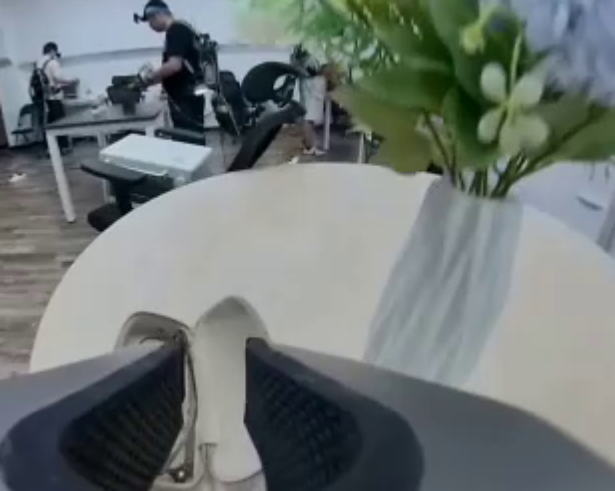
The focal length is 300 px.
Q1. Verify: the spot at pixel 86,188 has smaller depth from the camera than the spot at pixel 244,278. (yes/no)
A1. No

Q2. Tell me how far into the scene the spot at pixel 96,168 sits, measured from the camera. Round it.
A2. About 3 feet

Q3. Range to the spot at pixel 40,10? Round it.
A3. About 7 feet

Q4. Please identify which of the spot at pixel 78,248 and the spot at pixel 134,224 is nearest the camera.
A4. The spot at pixel 134,224

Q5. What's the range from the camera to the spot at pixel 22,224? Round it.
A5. About 5 feet

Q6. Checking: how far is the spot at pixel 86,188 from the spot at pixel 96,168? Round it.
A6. About 6 feet

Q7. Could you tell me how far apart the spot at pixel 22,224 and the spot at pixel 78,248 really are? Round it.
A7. About 2 feet

